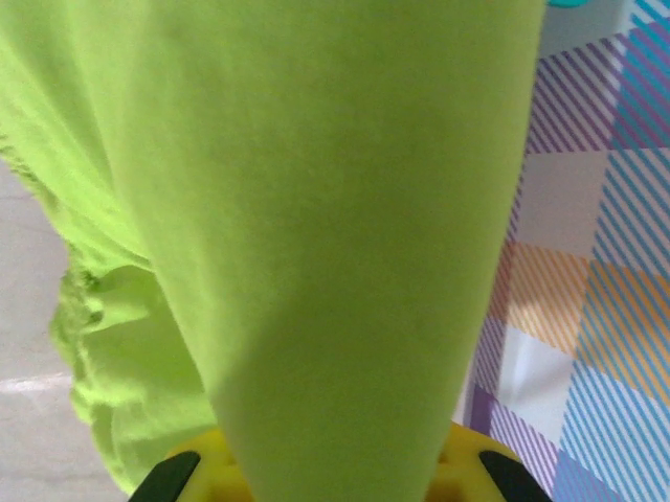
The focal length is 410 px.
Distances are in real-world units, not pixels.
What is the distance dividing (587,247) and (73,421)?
0.442 meters

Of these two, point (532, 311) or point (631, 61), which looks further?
point (532, 311)

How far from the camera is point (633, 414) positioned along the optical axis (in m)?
0.306

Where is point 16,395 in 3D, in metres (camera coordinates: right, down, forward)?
(-0.237, 0.109, 0.308)

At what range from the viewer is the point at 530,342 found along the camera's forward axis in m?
0.404

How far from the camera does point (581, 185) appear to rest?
346 mm

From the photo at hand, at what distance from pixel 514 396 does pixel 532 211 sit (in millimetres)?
192

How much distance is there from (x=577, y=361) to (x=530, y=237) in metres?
0.121

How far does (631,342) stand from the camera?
30.7 cm

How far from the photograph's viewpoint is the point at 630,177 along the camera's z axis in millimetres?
306

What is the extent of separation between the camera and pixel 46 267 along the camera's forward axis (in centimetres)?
29.7

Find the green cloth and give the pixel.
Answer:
(314,209)

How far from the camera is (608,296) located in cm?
32.4

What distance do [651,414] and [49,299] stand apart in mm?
447

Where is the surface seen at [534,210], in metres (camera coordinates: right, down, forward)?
(0.198, -0.041, 0.397)

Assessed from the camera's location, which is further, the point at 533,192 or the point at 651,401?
the point at 533,192

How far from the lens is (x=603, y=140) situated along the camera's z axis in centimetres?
32.7

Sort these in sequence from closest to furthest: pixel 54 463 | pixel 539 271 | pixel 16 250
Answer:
pixel 16 250, pixel 54 463, pixel 539 271
